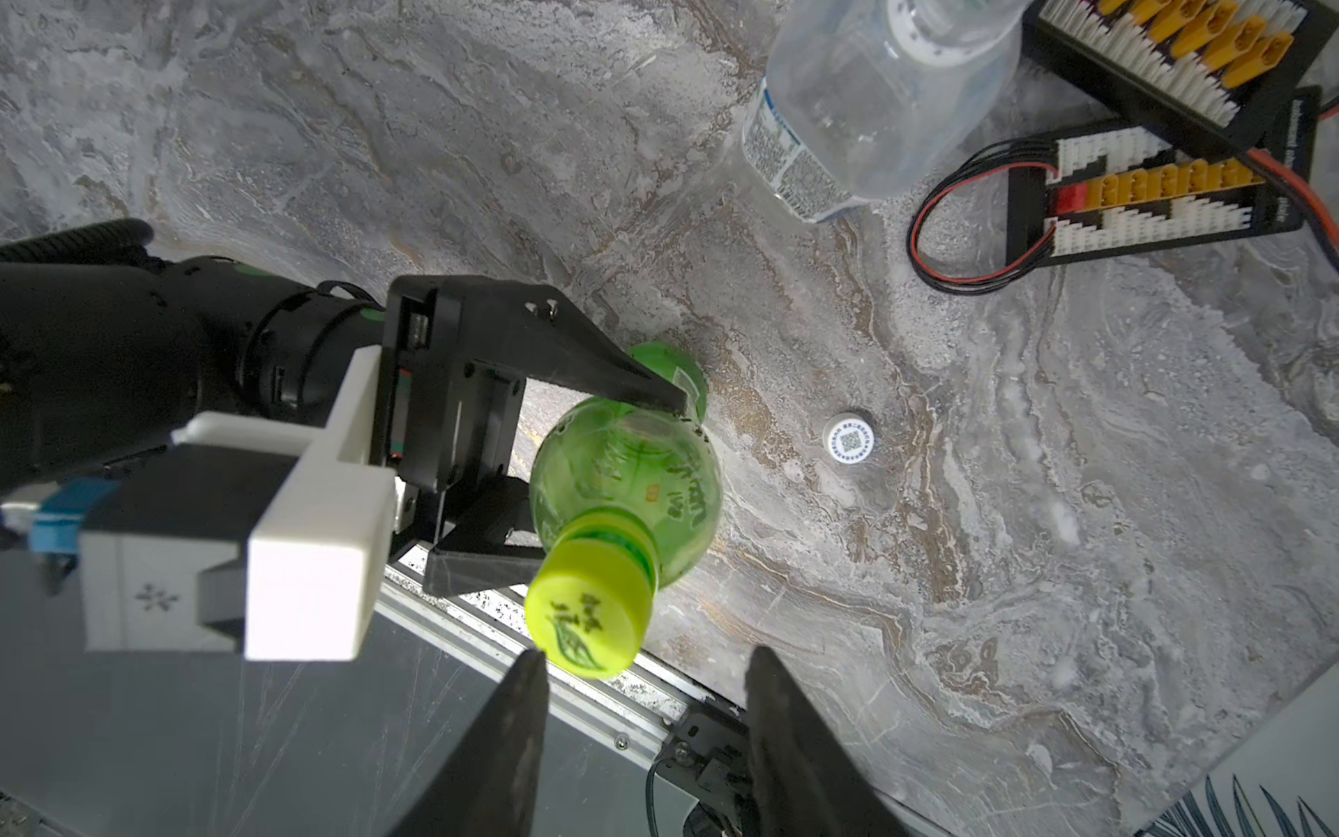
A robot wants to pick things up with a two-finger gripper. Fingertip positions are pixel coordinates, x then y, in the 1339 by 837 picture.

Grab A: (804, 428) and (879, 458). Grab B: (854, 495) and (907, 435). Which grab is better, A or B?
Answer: A

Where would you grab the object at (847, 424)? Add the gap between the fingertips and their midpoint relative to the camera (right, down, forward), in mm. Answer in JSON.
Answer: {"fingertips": [[819, 465], [874, 405]], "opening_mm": 51, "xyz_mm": [133, 16, 317]}

